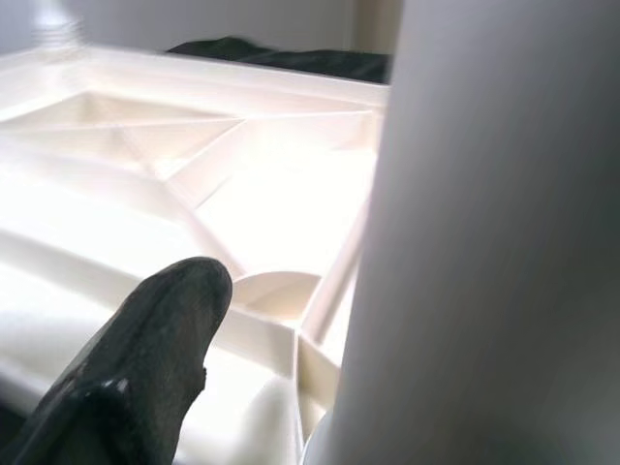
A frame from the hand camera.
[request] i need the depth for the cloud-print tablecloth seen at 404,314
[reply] I'd need a view that shows the cloud-print tablecloth, and this one doesn't.
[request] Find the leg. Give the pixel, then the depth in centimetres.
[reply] 484,232, 5.7 cm
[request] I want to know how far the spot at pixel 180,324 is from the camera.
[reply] 7.2 cm.
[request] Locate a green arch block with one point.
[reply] I can't answer that: there isn't a green arch block in the photo.
